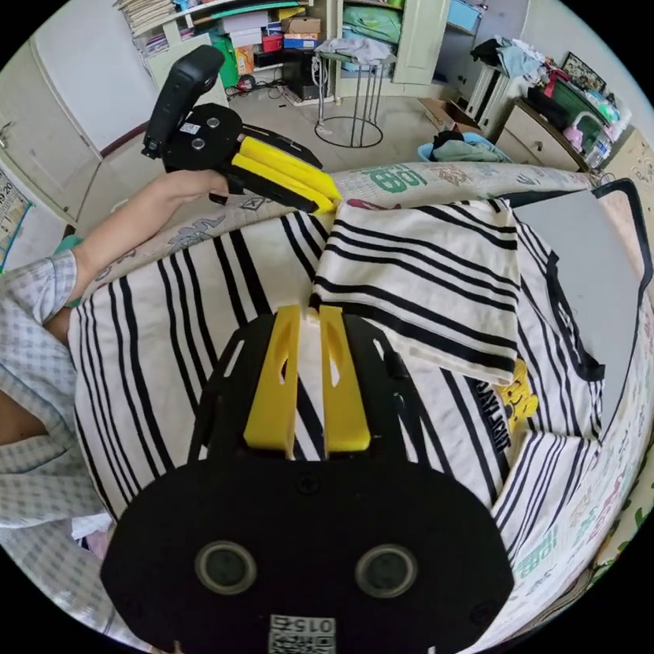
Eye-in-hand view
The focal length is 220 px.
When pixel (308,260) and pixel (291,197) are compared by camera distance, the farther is pixel (308,260).
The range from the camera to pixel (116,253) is 20.3 centimetres.
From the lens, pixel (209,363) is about 17.1 centimetres away.
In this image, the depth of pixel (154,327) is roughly 17.8 centimetres.
